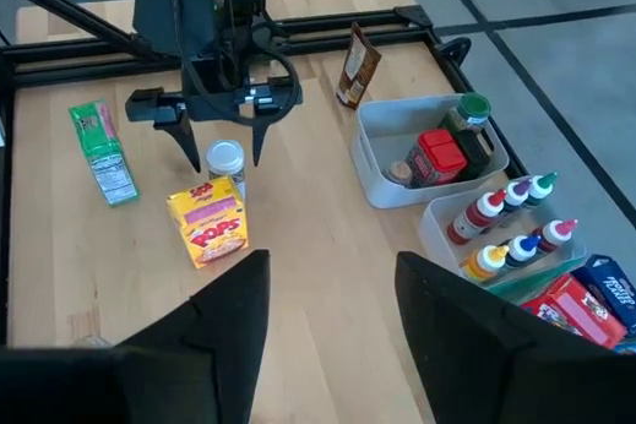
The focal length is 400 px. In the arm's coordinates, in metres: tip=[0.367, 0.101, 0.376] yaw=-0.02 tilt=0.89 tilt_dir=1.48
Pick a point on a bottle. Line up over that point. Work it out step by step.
Bottle: at (226, 152)
Where the gripper would land: (279, 390)
Error right in the image ≈ -0.073 m
Error up in the image ≈ 0.244 m
Image right, in the arm's axes = (cos(yaw), sin(yaw)) = (cos(-0.02), sin(-0.02)) = (1.000, -0.020)
Image up, in the arm's axes = (-sin(yaw), cos(yaw)) = (0.020, 1.000)
Move = error right · image right + error up · image up = -0.073 · (1.000, -0.020) + 0.244 · (0.020, 1.000) = (-0.068, 0.245) m
New position = tip + move = (0.367, 0.101) + (-0.068, 0.245) = (0.299, 0.346) m
Distance to move = √((-0.068)² + 0.245²) = 0.254 m
Lined up before the move (within 0.02 m)? 0.254 ≥ 0.02, so no
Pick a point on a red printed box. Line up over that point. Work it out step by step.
Red printed box: at (566, 305)
Where the gripper would land: (279, 390)
Error right in the image ≈ 0.289 m
Error up in the image ≈ 0.071 m
Image right, in the arm's axes = (cos(yaw), sin(yaw)) = (cos(-0.02), sin(-0.02)) = (1.000, -0.020)
Image up, in the arm's axes = (-sin(yaw), cos(yaw)) = (0.020, 1.000)
Move = error right · image right + error up · image up = 0.289 · (1.000, -0.020) + 0.071 · (0.020, 1.000) = (0.290, 0.065) m
New position = tip + move = (0.367, 0.101) + (0.290, 0.065) = (0.657, 0.166) m
Distance to move = √(0.290² + 0.065²) = 0.297 m
Lined up before the move (within 0.02 m)? 0.297 ≥ 0.02, so no
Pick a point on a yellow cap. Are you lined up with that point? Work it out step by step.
Yellow cap: at (499, 253)
Where the gripper would land: (279, 390)
Error right in the image ≈ 0.239 m
Error up in the image ≈ 0.133 m
Image right, in the arm's axes = (cos(yaw), sin(yaw)) = (cos(-0.02), sin(-0.02)) = (1.000, -0.020)
Image up, in the arm's axes = (-sin(yaw), cos(yaw)) = (0.020, 1.000)
Move = error right · image right + error up · image up = 0.239 · (1.000, -0.020) + 0.133 · (0.020, 1.000) = (0.242, 0.128) m
New position = tip + move = (0.367, 0.101) + (0.242, 0.128) = (0.609, 0.229) m
Distance to move = √(0.242² + 0.128²) = 0.274 m
Lined up (within 0.02 m)? 0.274 ≥ 0.02, so no
